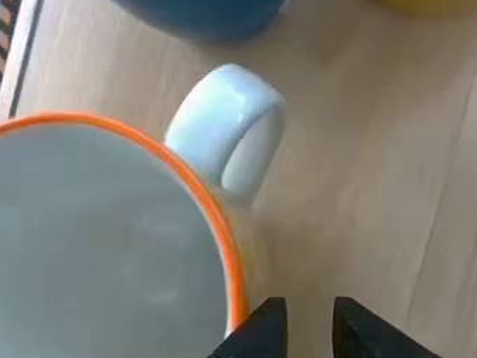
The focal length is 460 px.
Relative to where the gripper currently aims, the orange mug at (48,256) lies 0.067 m to the left and 0.011 m up.
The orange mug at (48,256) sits 0.117 m from the camera.
